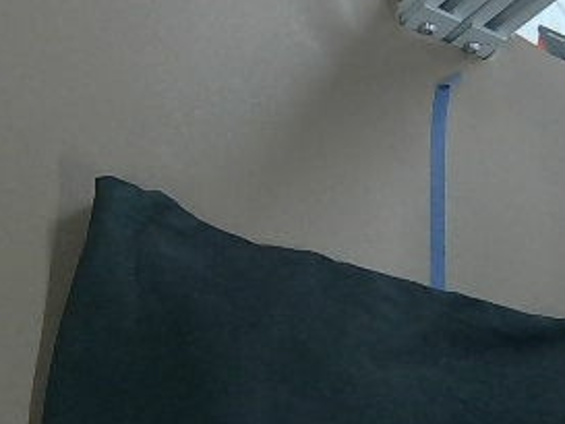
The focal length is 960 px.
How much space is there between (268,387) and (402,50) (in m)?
0.224

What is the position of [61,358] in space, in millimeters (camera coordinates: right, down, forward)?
(-90, 60, 389)

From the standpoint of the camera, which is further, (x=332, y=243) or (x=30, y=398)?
(x=332, y=243)

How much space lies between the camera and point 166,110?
46.4 centimetres

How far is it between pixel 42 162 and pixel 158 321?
0.087 metres

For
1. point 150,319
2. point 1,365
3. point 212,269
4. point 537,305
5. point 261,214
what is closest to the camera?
point 1,365

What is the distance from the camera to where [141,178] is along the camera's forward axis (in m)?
0.446

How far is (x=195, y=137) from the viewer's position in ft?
1.534

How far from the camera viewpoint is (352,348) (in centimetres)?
46.2

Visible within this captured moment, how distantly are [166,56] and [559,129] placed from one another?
0.851 feet

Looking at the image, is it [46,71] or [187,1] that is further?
[187,1]

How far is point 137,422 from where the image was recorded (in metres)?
0.394

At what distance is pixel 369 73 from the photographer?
53.6 cm

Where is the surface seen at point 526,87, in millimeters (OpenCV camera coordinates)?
(150, -76, 596)

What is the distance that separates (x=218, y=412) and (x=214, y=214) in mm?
96

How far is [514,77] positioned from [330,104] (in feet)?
0.468

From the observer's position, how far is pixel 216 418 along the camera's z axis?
1.348 feet

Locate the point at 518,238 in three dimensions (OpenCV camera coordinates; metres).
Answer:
(0.133, 0.015, 0.547)

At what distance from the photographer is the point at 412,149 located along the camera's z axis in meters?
0.531

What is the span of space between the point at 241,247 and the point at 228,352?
53 millimetres

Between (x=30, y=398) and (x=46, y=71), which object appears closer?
(x=30, y=398)

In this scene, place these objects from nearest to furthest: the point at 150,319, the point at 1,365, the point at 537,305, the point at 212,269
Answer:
the point at 1,365
the point at 150,319
the point at 212,269
the point at 537,305

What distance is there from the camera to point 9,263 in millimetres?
398
